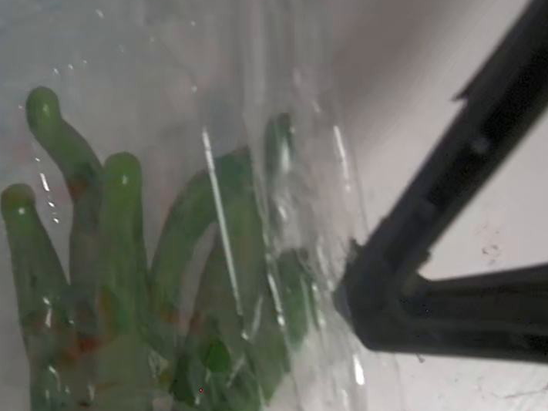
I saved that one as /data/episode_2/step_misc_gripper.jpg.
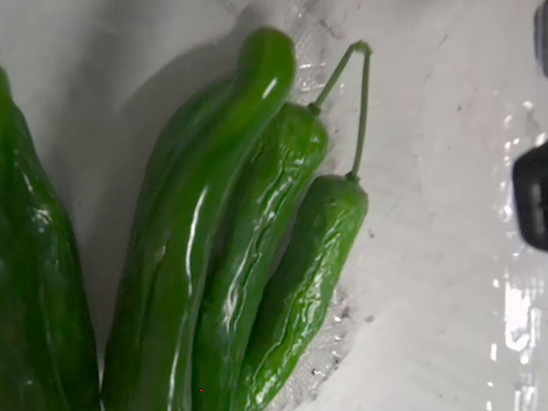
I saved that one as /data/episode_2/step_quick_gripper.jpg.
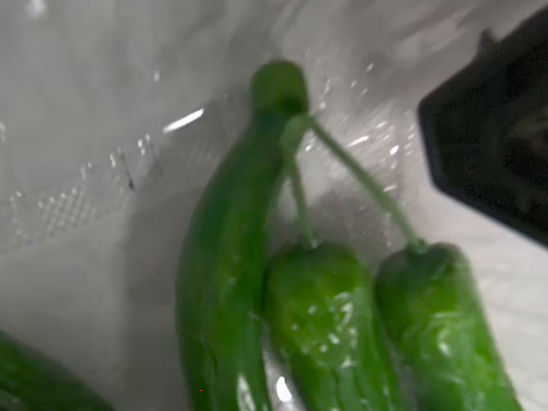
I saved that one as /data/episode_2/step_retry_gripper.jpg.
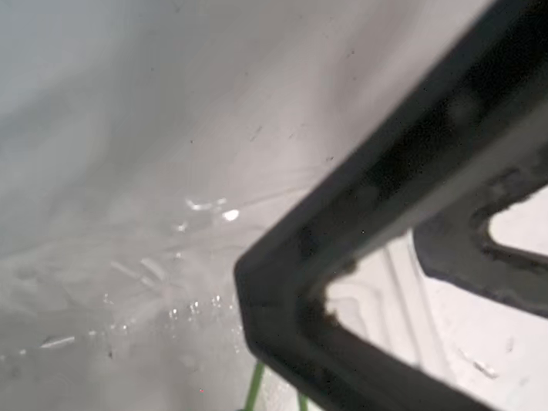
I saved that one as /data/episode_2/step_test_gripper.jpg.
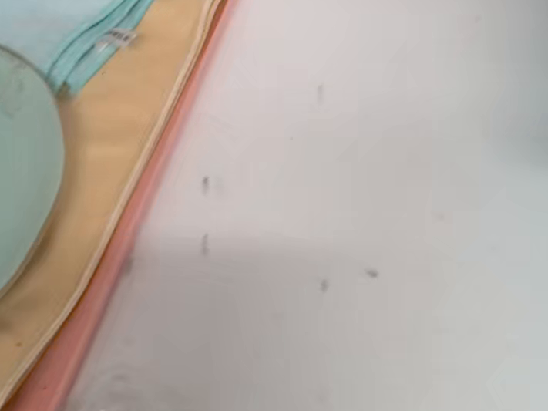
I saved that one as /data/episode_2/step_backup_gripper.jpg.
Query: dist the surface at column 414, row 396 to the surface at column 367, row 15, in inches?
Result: 9.0 inches
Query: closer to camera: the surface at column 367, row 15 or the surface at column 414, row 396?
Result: The surface at column 414, row 396
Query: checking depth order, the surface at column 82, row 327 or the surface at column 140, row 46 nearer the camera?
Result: The surface at column 82, row 327
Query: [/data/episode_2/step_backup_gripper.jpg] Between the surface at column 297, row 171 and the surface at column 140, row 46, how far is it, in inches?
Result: 4.9 inches
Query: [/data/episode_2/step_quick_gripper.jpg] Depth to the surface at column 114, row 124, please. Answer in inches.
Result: 5.1 inches
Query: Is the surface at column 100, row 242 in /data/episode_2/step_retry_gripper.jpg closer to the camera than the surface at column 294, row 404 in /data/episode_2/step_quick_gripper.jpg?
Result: Yes
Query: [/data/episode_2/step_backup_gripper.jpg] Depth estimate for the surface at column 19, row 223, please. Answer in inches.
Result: 9.5 inches
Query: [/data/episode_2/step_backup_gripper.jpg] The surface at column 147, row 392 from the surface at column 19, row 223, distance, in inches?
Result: 4.0 inches
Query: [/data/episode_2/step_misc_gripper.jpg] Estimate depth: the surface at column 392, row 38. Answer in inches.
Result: 8.6 inches
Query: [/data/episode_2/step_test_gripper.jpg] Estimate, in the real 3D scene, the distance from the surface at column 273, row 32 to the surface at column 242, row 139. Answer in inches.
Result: 1.2 inches
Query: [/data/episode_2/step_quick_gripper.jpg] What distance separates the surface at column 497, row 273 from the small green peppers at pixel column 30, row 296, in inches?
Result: 6.2 inches
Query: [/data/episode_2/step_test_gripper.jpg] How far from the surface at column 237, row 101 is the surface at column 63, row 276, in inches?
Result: 2.6 inches
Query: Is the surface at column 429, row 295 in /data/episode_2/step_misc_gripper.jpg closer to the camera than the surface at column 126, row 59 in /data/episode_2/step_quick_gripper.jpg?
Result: Yes
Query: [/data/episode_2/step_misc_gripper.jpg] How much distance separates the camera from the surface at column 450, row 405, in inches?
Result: 7.9 inches
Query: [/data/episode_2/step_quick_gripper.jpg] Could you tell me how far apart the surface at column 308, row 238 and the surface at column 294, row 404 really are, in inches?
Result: 2.4 inches
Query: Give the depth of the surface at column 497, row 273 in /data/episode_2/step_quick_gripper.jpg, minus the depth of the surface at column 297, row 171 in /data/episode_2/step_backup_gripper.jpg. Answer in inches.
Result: -3.9 inches
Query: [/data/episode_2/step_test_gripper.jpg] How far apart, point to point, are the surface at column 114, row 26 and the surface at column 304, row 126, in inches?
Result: 2.3 inches
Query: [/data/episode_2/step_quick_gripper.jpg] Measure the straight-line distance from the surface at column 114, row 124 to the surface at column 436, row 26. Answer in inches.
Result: 3.9 inches
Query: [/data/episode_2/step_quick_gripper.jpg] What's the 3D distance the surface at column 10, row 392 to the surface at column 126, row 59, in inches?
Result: 3.1 inches
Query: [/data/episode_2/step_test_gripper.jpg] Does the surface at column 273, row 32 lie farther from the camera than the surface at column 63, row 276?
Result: Yes
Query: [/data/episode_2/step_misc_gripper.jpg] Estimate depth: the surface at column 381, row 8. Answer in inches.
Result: 8.7 inches
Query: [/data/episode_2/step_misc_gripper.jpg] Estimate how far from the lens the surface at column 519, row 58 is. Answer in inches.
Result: 3.0 inches
